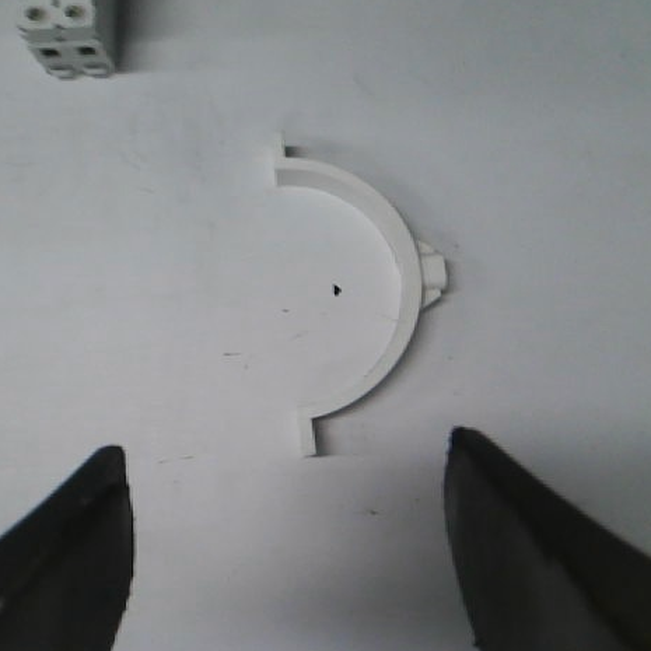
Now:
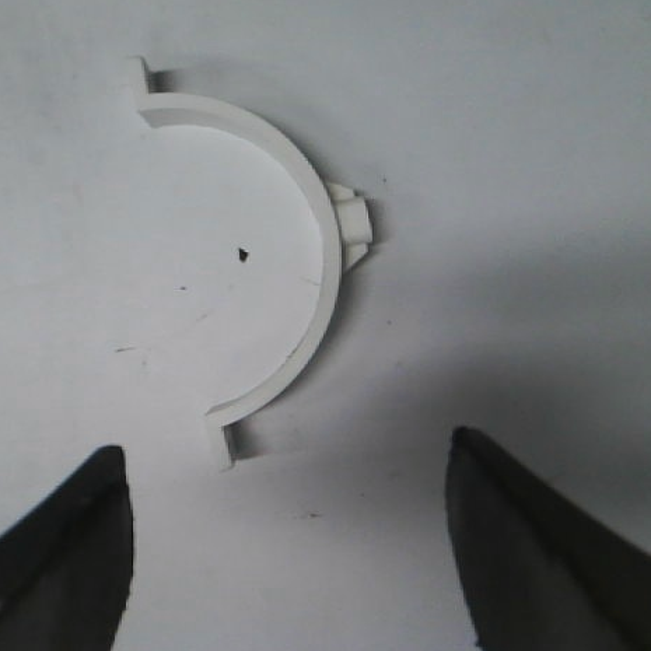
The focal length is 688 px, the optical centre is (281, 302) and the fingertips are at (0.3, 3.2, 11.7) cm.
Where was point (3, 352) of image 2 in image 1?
[130, 345]
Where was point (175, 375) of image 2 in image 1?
[269, 379]
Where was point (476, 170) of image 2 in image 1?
[530, 246]
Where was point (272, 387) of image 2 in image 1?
[348, 396]
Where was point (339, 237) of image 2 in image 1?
[421, 280]
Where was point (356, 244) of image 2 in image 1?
[432, 288]
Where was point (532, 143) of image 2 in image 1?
[575, 231]
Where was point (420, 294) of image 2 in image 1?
[478, 338]
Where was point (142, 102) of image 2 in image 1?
[279, 162]
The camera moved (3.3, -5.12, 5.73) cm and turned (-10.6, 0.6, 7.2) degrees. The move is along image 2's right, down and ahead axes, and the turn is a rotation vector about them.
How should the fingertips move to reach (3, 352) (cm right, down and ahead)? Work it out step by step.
Match in image 1: (130, 345)
Lens distortion: small
With the camera's turn undone = (130, 345) rotated by (10.6, -0.6, -7.2) degrees = (121, 237)
Disparity in x = 121 - 3 = 118 px
Pixels from centre = 121 - 281 = -160 px
Depth = (focal length * move right - pixels from centre * move ahead) / disparity = (688 * 3.3 - (-160) * 5.73) / 118 = (2270.4 - (-916.8)) / 118 = 3187.2 / 118 = 27.0 cm
Right of the camera = (x - centre x) * depth / focal length = (3 - 281) * 27.0 / 688 = -10.9 cm
Down from the camera = (y - centre y) * depth / focal length = (352 - 302) * 27.0 / 688 = 2.0 cm
From the fingertips = (right, down, depth) - fingertips = (-10.9, 2.0, 27.0) - (0.3, 3.2, 11.7) = (-11.2, -1.2, 15.3) cm
Would closing now pinch that exact spot? no
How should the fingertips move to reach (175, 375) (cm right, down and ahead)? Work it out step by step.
Match in image 1: (269, 379)
Lens distortion: small
With the camera's turn undone = (269, 379) rotated by (10.6, -0.6, -7.2) degrees = (264, 253)
Disparity in y = 253 - 375 = -122 px
Pixels from centre = 253 - 302 = -49 px
Depth = (focal length * move down - pixels from centre * move ahead) / disparity = (688 * (-5.12) - (-49) * 5.73) / (-122) = (-3522.56 - (-280.77)) / (-122) = -3241.79 / (-122) = 26.6 cm
Right of the camera = (x - centre x) * depth / focal length = (175 - 281) * 26.6 / 688 = -4.1 cm
Down from the camera = (y - centre y) * depth / focal length = (375 - 302) * 26.6 / 688 = 2.8 cm
From the fingertips = (right, down, depth) - fingertips = (-4.1, 2.8, 26.6) - (0.3, 3.2, 11.7) = (-4.4, -0.4, 14.9) cm
Would closing now pinch that exact spot? no
